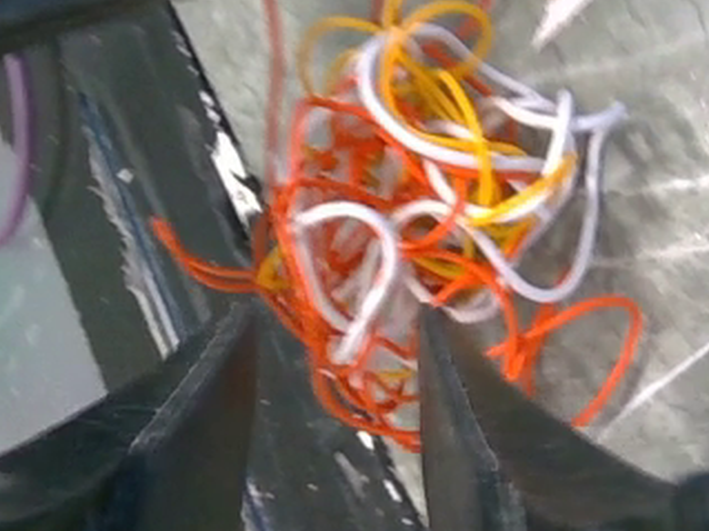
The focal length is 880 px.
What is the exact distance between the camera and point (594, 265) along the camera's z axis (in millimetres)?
202

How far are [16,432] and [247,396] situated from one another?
315mm

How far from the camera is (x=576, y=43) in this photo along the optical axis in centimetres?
19.9

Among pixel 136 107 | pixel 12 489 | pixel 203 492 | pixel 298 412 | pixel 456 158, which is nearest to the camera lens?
pixel 12 489

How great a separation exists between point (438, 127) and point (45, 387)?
0.855 ft

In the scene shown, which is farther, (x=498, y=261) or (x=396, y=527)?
(x=396, y=527)

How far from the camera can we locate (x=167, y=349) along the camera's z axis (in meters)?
0.32

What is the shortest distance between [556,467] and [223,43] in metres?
0.23

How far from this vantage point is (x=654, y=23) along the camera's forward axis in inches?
7.31

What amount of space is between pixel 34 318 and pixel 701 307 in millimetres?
295

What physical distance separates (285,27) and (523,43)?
87 mm

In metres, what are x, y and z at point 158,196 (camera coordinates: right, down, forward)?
(-0.071, -0.025, 0.317)

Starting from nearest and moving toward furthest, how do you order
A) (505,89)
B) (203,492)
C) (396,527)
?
1. (203,492)
2. (505,89)
3. (396,527)

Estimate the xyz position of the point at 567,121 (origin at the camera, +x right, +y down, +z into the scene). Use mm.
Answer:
(48, -33, 194)

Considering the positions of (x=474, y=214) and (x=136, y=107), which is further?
(x=136, y=107)

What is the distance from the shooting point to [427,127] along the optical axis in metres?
0.19

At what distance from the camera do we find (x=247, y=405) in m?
0.14

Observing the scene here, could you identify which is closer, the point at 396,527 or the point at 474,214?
the point at 474,214

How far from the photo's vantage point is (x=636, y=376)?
0.20 meters

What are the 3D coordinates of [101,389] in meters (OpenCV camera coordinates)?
(-0.101, 0.049, 0.353)

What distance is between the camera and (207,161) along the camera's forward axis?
0.972 ft

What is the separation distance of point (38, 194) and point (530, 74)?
0.24 meters

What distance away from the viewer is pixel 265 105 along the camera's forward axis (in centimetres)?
27.5
